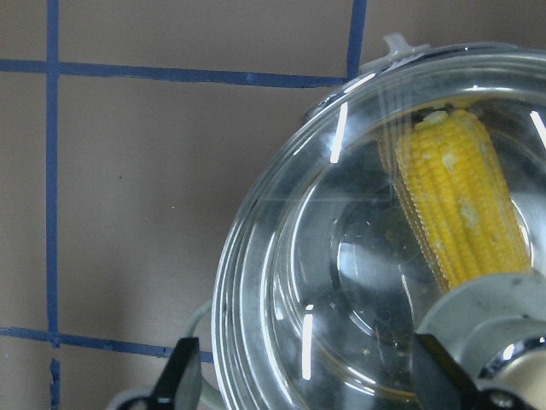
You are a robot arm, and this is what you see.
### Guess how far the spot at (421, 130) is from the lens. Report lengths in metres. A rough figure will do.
Roughly 0.22 metres from the viewpoint.

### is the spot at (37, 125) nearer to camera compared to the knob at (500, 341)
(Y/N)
N

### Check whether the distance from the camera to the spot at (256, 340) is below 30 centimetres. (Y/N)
Y

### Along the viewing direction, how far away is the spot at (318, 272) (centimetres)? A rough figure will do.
29 centimetres or so.

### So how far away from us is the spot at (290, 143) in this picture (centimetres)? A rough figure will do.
Around 18 centimetres.

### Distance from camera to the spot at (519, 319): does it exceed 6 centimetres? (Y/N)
Y

